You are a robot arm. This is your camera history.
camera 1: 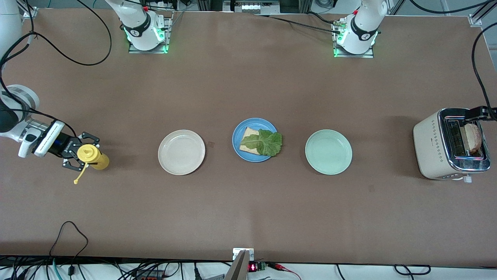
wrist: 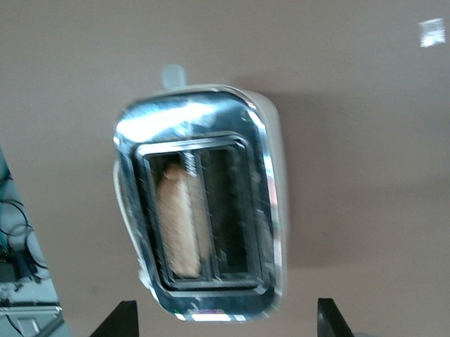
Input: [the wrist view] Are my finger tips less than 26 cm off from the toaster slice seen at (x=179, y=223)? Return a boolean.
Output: True
